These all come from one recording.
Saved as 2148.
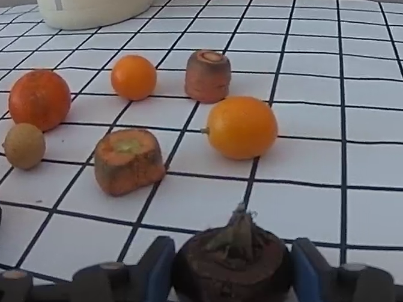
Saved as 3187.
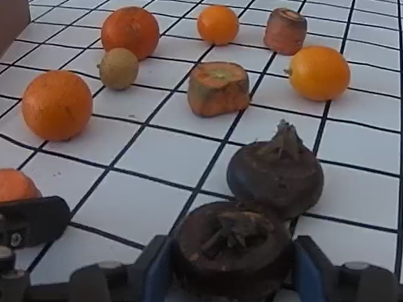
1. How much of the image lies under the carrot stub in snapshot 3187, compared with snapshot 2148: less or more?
More
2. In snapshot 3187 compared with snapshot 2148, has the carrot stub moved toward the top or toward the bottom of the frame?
Toward the top
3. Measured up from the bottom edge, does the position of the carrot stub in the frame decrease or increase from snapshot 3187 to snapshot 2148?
Decrease
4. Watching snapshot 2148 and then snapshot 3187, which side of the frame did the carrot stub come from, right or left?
Left
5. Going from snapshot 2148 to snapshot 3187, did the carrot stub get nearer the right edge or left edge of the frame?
Right edge
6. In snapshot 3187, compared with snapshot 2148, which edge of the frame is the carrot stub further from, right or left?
Left
